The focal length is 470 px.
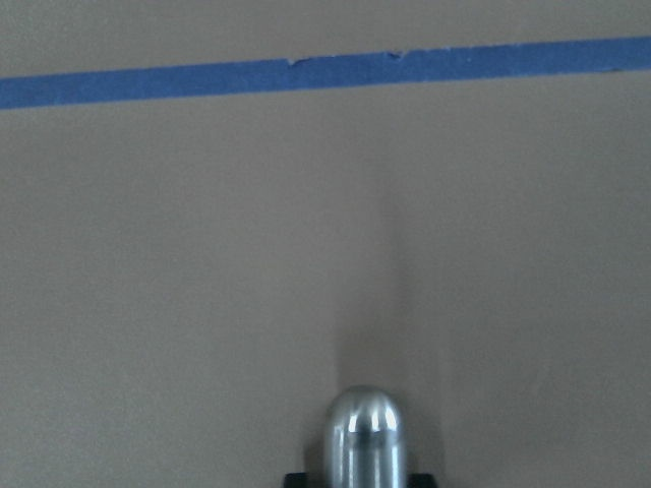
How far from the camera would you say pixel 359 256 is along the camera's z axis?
0.497 ft

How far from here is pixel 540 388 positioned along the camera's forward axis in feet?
0.50

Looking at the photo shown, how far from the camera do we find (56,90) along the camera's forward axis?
15.2cm

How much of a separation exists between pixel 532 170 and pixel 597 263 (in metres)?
0.04

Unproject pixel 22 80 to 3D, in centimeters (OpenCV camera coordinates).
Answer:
(-9.8, -5.4, 15.2)

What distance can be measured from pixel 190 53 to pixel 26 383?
12.3 cm

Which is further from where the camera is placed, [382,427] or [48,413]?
[48,413]

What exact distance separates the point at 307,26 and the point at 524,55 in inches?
2.65

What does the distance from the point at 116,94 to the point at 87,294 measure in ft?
0.22

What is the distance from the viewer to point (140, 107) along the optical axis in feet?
0.50

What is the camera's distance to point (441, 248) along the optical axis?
0.492ft

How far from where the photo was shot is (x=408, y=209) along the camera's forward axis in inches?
5.90

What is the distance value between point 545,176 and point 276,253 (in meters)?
0.09

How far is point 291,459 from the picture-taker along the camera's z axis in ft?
0.52

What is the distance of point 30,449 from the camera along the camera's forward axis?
161 mm

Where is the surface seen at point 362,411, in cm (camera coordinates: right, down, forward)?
(1.1, 4.9, 14.0)

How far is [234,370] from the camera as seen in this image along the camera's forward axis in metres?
0.16

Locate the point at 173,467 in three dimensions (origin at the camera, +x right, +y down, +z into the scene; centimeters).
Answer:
(-5.1, 7.4, 15.9)

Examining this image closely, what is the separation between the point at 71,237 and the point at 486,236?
134mm
